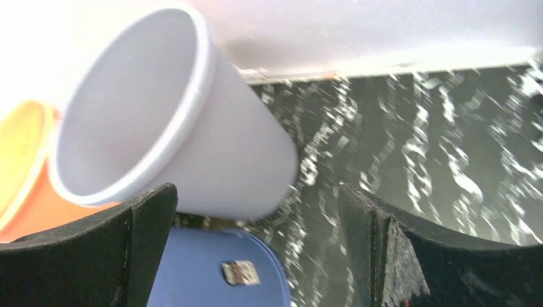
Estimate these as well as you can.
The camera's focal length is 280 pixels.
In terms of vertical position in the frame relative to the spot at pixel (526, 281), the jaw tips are further up.
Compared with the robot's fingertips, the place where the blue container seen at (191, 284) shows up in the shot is lower.
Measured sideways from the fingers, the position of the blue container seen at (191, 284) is 0.077 metres to the left.
